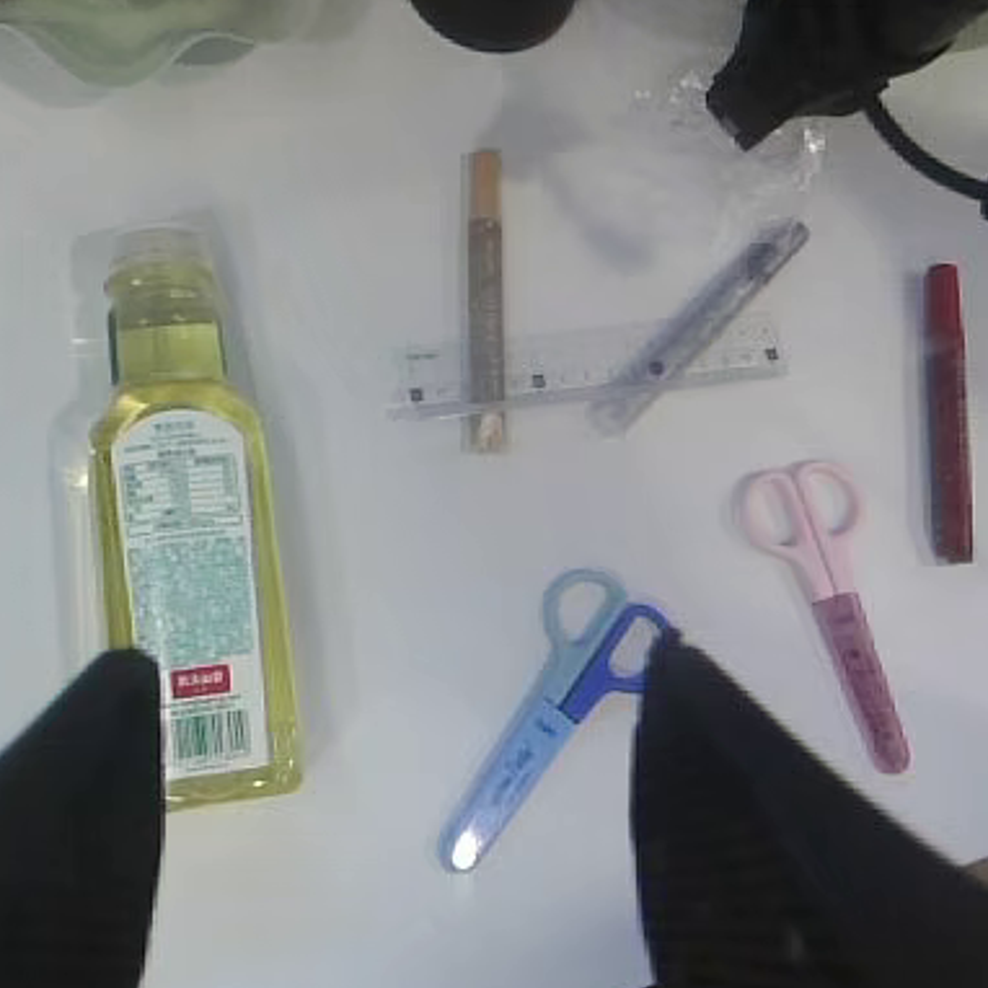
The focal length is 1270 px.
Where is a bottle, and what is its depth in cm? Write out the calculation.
Position in the image: (184, 500)
Edges: (146, 231), (219, 800)
Size in the image = √((219 − 146)² + (800 − 231)²) = 574 px
True size ≈ 19.9 cm
Depth = focal length × true size / size in the image = 1270 × 19.9 / 574 = 44.0 cm
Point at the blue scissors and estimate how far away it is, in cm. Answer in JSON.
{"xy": [580, 676], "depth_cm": 47.6}
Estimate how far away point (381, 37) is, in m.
0.55
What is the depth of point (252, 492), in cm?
42.6
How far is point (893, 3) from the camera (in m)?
0.36
